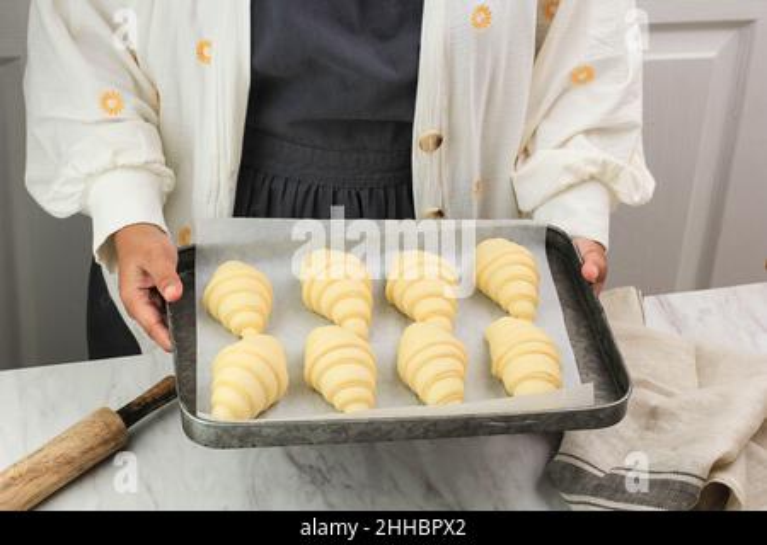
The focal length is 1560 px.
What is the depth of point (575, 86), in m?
1.647
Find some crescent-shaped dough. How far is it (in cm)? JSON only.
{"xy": [341, 368], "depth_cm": 131.5}
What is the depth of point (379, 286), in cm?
149.7
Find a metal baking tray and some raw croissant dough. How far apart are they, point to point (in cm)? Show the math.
Metal baking tray: pixel (425, 428), depth: about 126.0 cm
Raw croissant dough: pixel (338, 290), depth: about 141.0 cm
Gap across the image: about 13.3 cm
Depth gap = 141.0 - 126.0 = 15.0 cm
Straight-line distance = sqrt(gap across the image^2 + depth gap^2) = sqrt(13.3^2 + 15.0^2) = 20.0 cm
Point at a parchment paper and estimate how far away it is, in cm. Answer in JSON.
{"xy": [387, 321], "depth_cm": 146.2}
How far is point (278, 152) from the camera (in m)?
1.586
